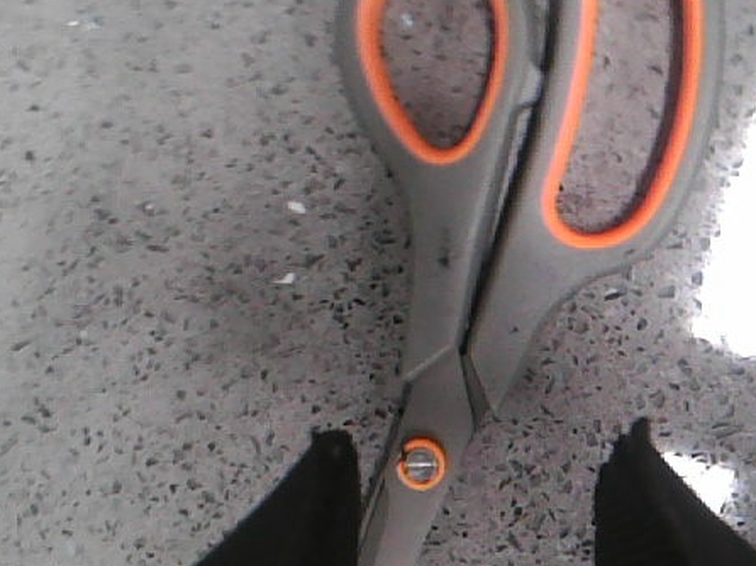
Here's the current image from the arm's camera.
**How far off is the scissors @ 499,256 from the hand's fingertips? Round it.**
That's about 0.06 meters.

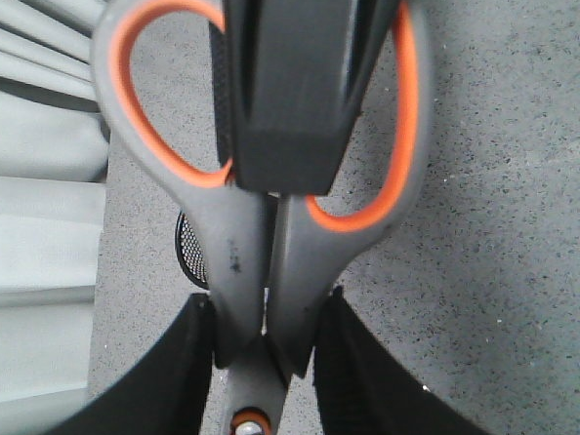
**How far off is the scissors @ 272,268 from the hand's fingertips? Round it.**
That's about 0.02 meters.

